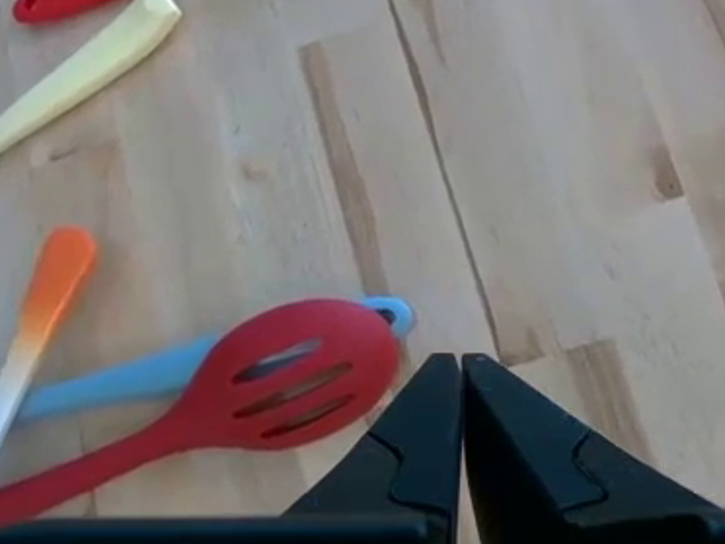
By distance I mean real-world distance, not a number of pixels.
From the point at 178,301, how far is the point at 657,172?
0.202 meters

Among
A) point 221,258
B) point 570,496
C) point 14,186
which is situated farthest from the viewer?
point 14,186

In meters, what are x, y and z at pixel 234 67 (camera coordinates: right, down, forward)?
(-0.055, -0.089, 0.283)

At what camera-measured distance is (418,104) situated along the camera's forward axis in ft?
0.865

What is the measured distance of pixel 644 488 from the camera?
0.202ft

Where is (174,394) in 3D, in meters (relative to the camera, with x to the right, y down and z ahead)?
(-0.075, 0.049, 0.261)

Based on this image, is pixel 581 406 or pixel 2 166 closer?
pixel 581 406

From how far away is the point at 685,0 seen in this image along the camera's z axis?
24.7 centimetres

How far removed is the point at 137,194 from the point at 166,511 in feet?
0.439

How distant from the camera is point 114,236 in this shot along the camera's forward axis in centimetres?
28.3

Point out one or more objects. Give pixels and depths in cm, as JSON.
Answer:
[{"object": "orange-tipped utensil", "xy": [20, 365], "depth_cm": 26.0}, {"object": "red slotted spoon", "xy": [160, 427], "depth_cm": 25.1}]

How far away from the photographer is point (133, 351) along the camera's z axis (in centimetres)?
27.4

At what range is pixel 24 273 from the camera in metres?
0.289

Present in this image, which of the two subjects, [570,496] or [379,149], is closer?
[570,496]

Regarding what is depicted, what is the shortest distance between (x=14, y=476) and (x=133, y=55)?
0.186 metres

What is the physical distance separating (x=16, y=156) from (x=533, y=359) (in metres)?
0.244

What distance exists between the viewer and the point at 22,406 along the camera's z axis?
26.4cm

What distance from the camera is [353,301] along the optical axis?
23.9 cm
